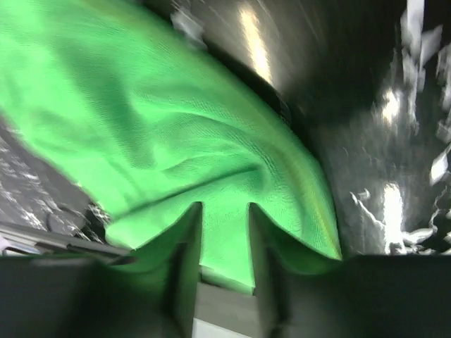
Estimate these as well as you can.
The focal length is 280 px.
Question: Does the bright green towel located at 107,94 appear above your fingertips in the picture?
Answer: yes

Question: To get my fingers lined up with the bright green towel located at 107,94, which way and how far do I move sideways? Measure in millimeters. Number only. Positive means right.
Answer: -82

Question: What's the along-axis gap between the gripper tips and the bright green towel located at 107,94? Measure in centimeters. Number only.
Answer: 8.4

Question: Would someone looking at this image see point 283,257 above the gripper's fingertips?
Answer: no

